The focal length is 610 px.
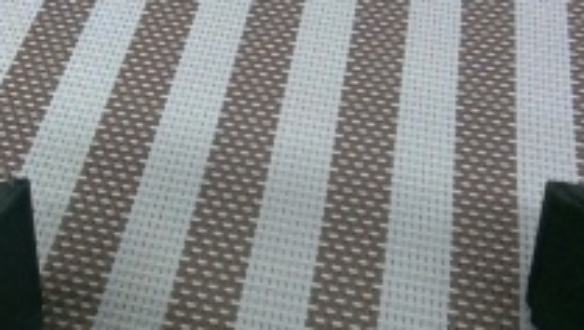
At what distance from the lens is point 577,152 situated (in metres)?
0.121

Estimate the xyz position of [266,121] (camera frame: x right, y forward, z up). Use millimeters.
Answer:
(-5, 119, 8)

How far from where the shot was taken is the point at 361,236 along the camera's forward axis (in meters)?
0.108

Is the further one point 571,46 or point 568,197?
point 571,46

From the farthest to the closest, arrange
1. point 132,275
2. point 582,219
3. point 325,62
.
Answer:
point 325,62 → point 132,275 → point 582,219

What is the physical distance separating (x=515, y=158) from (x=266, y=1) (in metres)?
0.061

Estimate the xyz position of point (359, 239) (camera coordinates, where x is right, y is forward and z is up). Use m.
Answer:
(0.011, 0.108, -0.013)

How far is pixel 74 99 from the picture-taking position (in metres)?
0.118

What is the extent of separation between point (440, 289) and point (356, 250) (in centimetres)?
1.5

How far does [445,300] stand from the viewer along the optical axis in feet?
0.341

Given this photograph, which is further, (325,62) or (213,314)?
(325,62)

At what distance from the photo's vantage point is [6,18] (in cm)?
12.7

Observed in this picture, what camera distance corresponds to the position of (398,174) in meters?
0.115

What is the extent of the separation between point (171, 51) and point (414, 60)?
1.99 inches

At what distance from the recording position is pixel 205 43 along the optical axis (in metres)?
0.127

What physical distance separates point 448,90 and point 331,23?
28 mm

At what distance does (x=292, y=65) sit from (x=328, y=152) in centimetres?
2.1

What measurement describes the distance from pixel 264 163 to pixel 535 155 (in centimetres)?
5.1

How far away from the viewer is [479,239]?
11.0 cm

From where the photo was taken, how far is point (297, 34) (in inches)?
5.13

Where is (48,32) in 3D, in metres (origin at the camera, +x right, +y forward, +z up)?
(-0.052, 0.126, 0.029)

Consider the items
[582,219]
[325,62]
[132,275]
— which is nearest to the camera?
[582,219]

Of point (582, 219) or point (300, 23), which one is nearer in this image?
point (582, 219)
